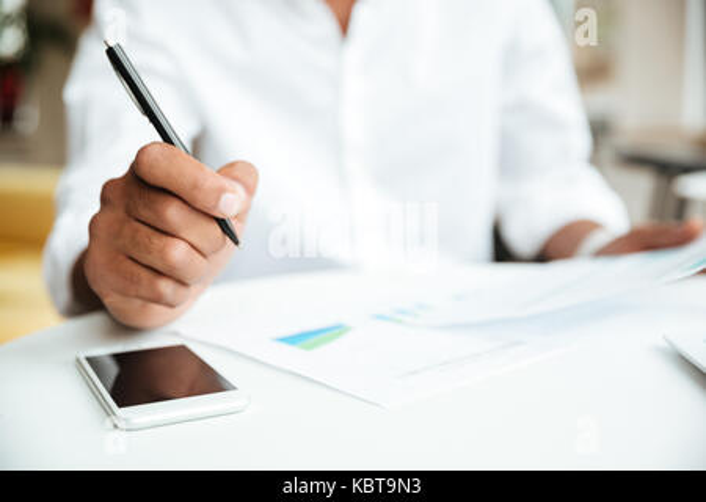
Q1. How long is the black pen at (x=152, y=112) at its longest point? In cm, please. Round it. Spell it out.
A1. fourteen centimetres

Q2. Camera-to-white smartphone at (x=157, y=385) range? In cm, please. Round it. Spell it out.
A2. fifty-nine centimetres

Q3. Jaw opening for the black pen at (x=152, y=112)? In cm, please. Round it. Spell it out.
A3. one centimetre

